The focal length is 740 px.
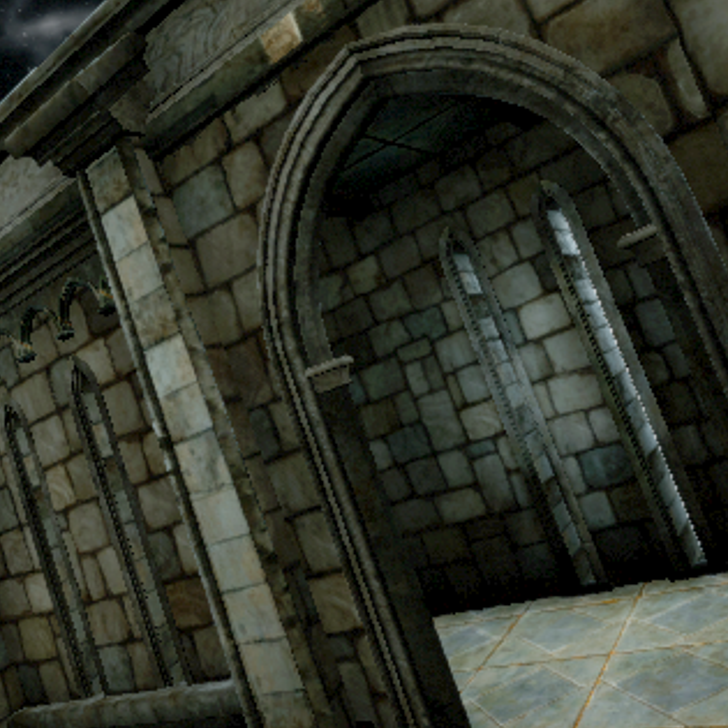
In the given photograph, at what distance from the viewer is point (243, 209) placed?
427cm

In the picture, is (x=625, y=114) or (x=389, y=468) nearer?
(x=625, y=114)

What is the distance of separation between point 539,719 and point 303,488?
2.20m

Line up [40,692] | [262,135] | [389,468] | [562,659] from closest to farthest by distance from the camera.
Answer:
[262,135] → [562,659] → [40,692] → [389,468]

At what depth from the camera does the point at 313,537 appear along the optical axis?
170 inches

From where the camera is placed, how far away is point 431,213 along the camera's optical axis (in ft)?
23.7

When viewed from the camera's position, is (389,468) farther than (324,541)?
Yes

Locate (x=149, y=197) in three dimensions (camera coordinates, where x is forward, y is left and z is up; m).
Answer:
(4.41, 1.32, 1.02)

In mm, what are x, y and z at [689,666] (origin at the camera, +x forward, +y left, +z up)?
(4920, -2046, -1908)

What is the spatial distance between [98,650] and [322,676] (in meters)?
2.50

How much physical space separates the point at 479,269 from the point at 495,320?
0.50 meters

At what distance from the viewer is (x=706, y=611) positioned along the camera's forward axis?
18.6ft

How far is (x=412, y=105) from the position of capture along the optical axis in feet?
18.3

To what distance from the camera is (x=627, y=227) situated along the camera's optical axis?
6371 mm

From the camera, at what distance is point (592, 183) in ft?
21.2

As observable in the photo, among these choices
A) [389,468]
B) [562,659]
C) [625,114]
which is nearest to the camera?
[625,114]

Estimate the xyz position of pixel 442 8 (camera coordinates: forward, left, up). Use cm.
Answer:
(354, -37, 173)

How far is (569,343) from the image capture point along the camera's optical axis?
6737 mm

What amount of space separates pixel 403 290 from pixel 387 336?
1.68 feet

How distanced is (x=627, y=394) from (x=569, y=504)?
113 cm

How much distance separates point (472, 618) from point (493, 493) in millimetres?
1220

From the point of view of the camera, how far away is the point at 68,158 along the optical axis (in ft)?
15.0

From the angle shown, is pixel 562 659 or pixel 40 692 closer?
pixel 562 659
